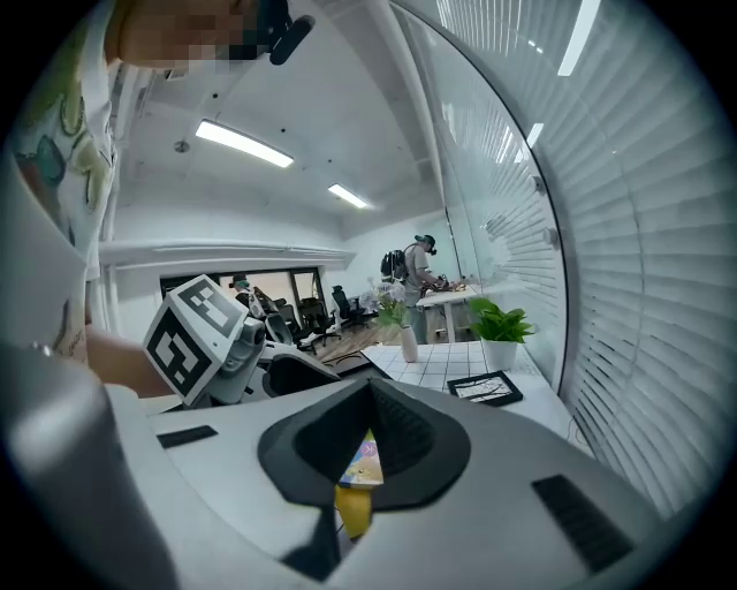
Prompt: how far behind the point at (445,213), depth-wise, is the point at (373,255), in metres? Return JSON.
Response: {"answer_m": 0.89}

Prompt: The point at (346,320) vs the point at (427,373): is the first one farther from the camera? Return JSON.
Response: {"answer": true}

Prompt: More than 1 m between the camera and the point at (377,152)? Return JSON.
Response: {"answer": true}

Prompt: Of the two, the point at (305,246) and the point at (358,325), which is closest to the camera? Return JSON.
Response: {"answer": "point at (305,246)"}

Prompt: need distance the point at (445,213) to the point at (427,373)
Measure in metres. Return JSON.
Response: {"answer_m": 4.12}

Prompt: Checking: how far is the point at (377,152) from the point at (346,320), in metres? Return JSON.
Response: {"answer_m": 3.78}

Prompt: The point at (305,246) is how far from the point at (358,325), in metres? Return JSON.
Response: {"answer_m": 2.30}

